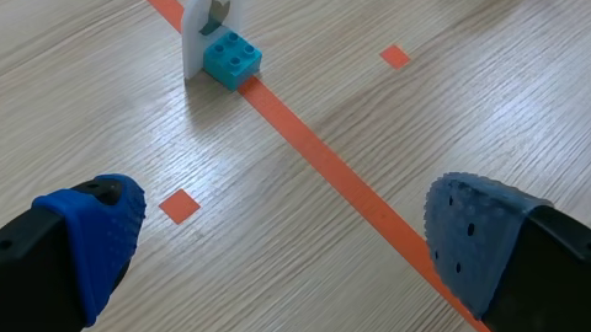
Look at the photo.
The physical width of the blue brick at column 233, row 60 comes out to 0.04 metres.
